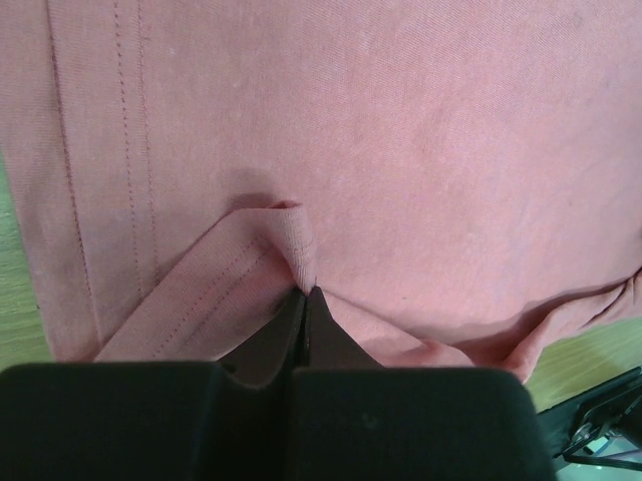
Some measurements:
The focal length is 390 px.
(1) Estimate the camera's range to point (399, 329).
A. 14 inches
B. 5 inches
C. 8 inches
D. 23 inches
Solution: C
(2) What's the distance between point (60, 344) and point (234, 236)?
A. 1 inch
B. 3 inches
Solution: B
(3) Is point (234, 236) nearer to the point the photo was taken from than point (613, 91)?
A. No
B. Yes
Solution: B
(4) Estimate depth: point (139, 280).
A. 10 inches
B. 5 inches
Solution: B
(5) What's the depth of point (393, 220) in this frame?
A. 13 inches
B. 7 inches
Solution: B
(6) Please report the distance between the lens and point (60, 344).
A. 5 inches
B. 3 inches
Solution: A
(7) Distance from camera to point (406, 84): does it exceed 3.3 inches?
A. No
B. Yes
Solution: B
(8) Could you tell me how far apart point (139, 280) and point (393, 220) really are?
A. 2 inches
B. 4 inches
C. 9 inches
Solution: B
